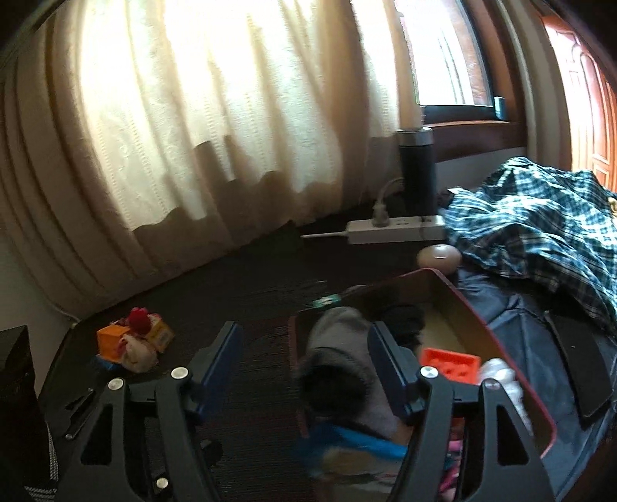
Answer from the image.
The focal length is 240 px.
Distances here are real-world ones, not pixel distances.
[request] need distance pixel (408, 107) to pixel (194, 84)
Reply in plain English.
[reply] The distance is about 47.0 cm.
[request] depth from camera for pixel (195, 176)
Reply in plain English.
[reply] That's 40.4 cm.
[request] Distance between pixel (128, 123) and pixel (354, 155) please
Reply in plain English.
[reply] Around 48.8 cm.
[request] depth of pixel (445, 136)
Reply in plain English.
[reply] Around 55.2 cm.
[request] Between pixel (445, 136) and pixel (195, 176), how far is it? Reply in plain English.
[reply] Roughly 70.0 cm in a straight line.
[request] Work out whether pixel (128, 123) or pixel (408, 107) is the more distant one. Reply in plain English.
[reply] The farther one is pixel (408, 107).
